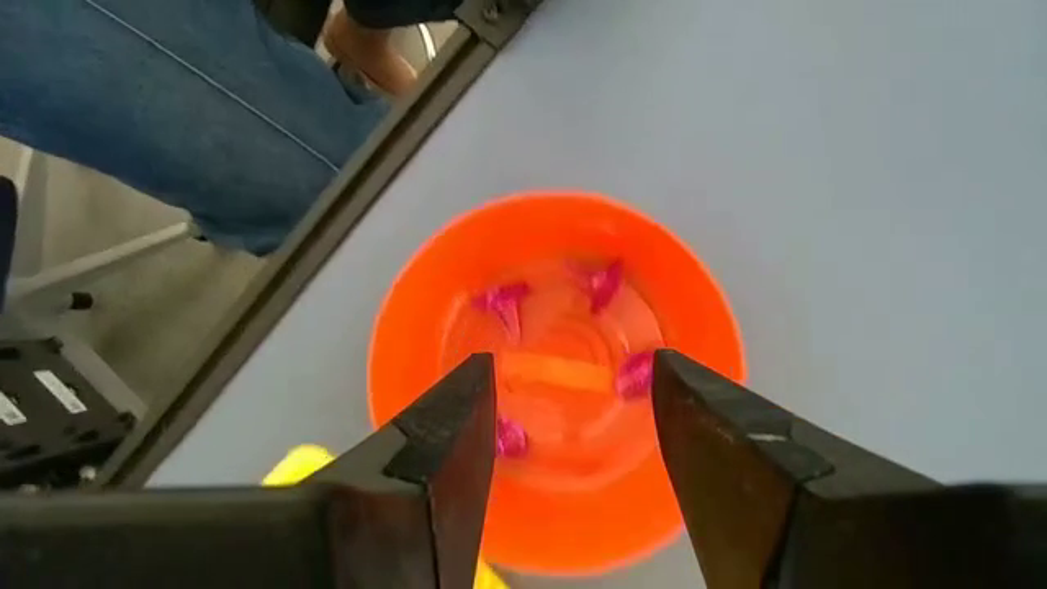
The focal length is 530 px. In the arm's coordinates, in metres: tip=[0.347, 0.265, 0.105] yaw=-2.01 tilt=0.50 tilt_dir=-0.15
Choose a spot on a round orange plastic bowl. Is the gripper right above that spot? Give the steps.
Round orange plastic bowl: pixel (583, 512)
Going straight down, the gripper lands at: (588, 370)
Gap right in the image ≈ -0.002 m
Gap up in the image ≈ -0.048 m
Image right, in the arm's axes = (cos(yaw), sin(yaw)) = (cos(-2.01), sin(-2.01)) = (-0.425, -0.905)
Image up, in the arm's axes = (-sin(yaw), cos(yaw)) = (0.905, -0.425)
Move = gap right * image right + gap up * image up = -0.002 * (-0.425, -0.905) + (-0.048) * (0.905, -0.425) = (-0.043, 0.022) m
Goal = tip + move = (0.347, 0.265) + (-0.043, 0.022) = (0.304, 0.287) m
Distance to move = sqrt((-0.043)^2 + 0.022^2) = 0.048 m
Lined up (within 0.02 m)? 0.048 >= 0.02, so no
